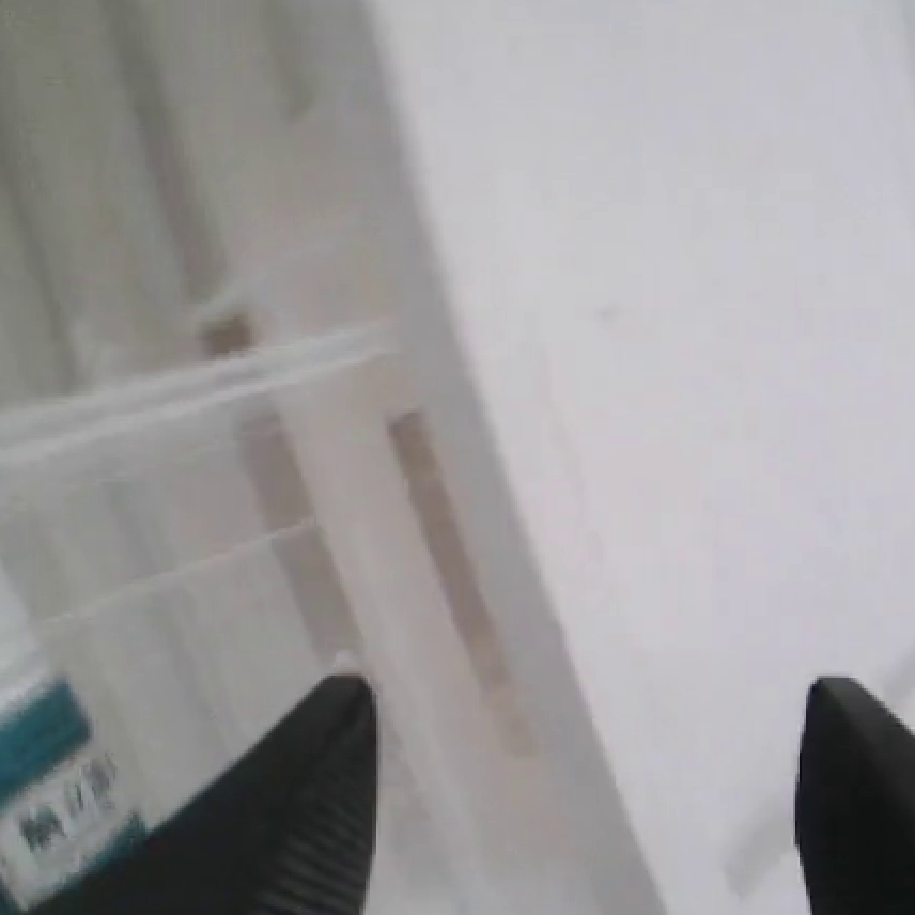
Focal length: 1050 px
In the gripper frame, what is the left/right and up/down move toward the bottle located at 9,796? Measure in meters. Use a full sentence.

It's 0.097 m left and 0.040 m down in the gripper's frame.

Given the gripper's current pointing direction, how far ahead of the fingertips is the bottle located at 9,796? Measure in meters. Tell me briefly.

Still 0.044 m.

